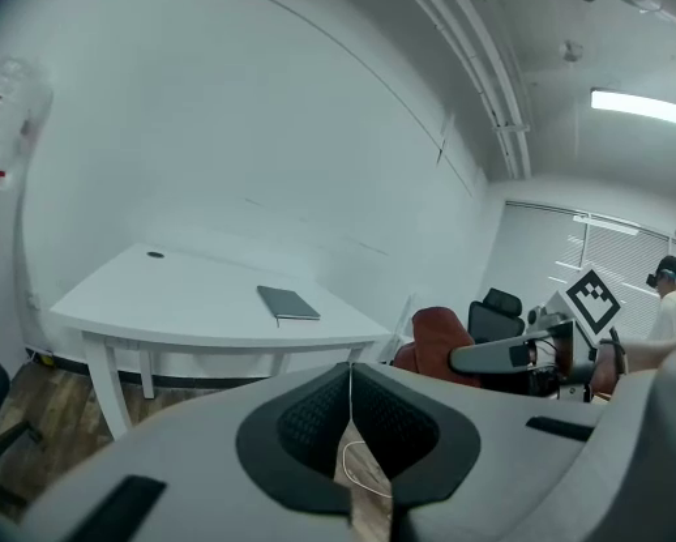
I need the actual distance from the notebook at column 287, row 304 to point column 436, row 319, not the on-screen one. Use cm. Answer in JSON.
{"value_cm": 50.4}
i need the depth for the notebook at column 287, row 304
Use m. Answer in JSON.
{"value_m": 0.628}
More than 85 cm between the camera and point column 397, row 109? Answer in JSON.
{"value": true}
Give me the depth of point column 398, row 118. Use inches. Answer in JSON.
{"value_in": 48.5}
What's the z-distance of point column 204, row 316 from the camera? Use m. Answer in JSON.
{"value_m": 0.402}
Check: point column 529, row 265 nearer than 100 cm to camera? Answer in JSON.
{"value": false}
